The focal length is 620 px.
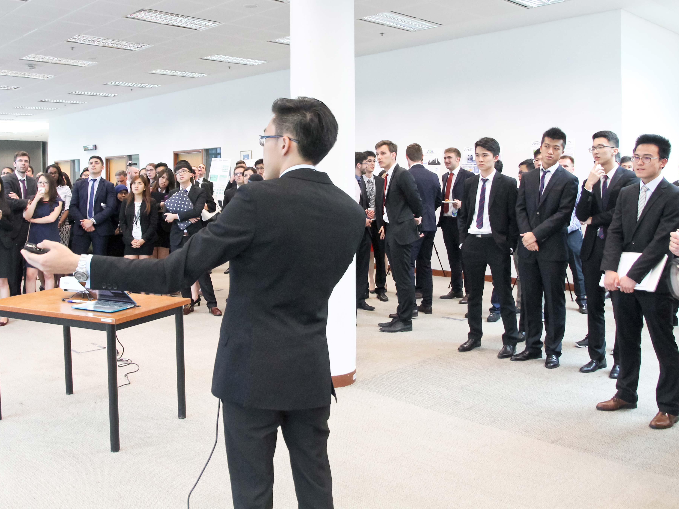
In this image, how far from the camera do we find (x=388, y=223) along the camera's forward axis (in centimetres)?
595

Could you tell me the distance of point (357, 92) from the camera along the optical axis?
37.2 ft

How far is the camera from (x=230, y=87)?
13533 millimetres

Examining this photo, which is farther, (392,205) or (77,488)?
(392,205)

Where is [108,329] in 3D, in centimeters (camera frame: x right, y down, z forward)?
(-111, 36, 293)

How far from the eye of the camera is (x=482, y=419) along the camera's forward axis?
3595 millimetres

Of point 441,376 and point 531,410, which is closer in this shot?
point 531,410

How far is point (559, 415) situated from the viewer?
3696 mm

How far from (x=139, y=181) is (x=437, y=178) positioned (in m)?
3.32

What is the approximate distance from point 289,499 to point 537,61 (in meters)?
8.05

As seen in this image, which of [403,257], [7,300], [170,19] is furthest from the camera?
[170,19]

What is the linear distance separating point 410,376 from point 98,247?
426 cm

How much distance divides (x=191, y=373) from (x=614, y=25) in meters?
7.17

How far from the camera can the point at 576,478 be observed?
9.39 ft

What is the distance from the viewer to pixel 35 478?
273 centimetres

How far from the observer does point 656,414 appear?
143 inches

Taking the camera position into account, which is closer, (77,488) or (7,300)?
(77,488)

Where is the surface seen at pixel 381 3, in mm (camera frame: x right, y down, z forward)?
(523, -3186, 7937)

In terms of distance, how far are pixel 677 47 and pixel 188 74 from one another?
879 centimetres

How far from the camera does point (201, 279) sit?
6.65 m

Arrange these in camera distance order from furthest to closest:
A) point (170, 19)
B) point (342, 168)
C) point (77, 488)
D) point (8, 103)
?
point (8, 103) → point (170, 19) → point (342, 168) → point (77, 488)

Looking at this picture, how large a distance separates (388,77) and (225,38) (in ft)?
9.37

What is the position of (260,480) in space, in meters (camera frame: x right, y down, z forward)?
(-0.22, 0.63, 1.72)
